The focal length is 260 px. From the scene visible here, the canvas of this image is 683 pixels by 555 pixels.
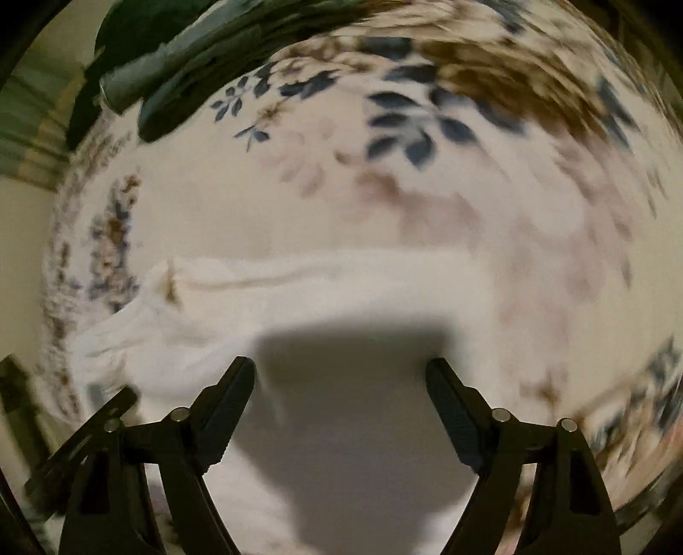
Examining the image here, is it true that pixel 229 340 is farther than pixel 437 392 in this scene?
Yes

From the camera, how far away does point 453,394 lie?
0.086m

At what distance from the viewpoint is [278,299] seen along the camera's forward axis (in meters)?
0.143

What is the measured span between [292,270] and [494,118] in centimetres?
15.5

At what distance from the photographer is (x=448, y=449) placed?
10.9 cm

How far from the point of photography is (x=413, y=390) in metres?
0.117

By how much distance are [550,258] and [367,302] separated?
9.8 cm

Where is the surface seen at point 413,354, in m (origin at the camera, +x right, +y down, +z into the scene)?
(0.035, 0.030, 0.119)

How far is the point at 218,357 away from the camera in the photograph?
0.151 m

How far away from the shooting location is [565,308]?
0.309ft

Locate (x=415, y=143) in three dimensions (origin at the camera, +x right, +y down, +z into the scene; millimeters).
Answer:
(43, -82, 128)

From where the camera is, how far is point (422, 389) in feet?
0.380

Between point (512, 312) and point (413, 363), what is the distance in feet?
0.177

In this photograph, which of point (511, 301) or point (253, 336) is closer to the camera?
point (511, 301)

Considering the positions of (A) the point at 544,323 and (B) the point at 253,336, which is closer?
(A) the point at 544,323

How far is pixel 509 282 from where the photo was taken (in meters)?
0.107

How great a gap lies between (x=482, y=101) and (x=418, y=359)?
0.536 feet
